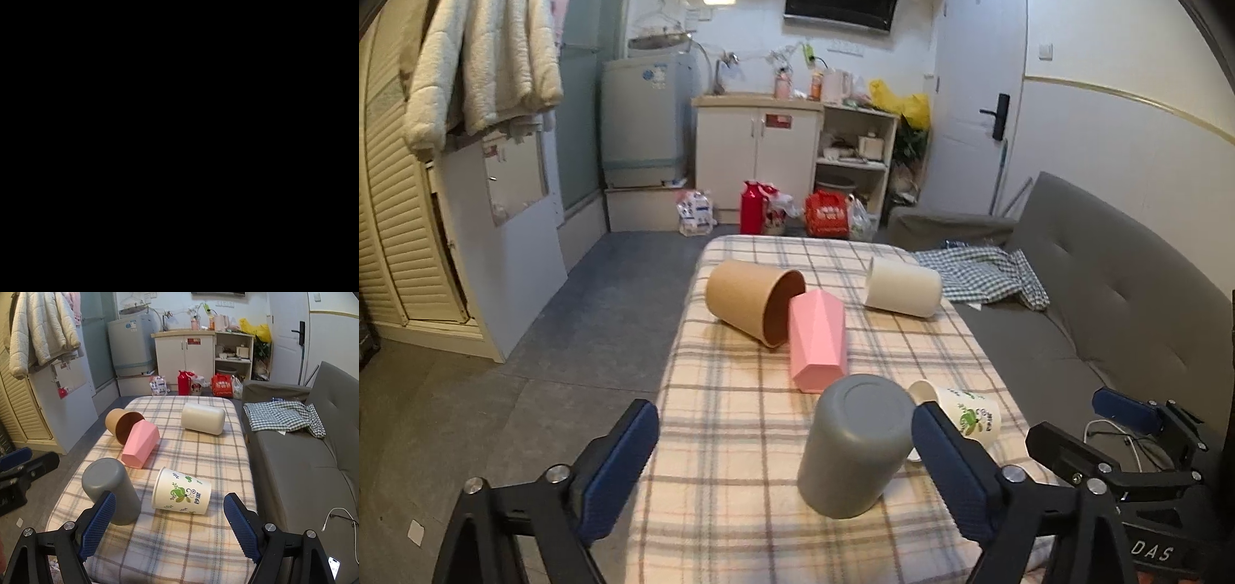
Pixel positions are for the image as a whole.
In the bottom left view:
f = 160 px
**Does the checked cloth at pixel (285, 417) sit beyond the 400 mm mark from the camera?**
yep

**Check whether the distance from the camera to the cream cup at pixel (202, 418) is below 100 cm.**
yep

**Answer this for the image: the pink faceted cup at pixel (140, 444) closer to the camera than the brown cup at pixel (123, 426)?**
yep

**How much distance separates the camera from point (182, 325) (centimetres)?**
about 183.5 cm

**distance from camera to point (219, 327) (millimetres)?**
about 1586 mm

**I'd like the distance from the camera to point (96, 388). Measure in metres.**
about 1.599 m

